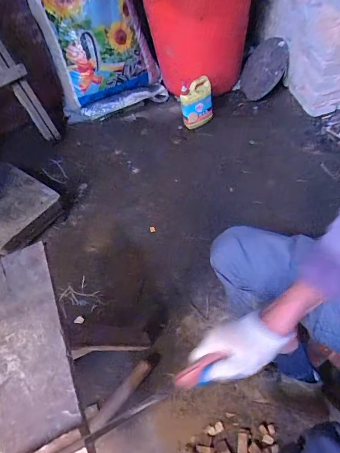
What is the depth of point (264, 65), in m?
1.495
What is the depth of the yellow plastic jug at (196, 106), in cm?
152.0
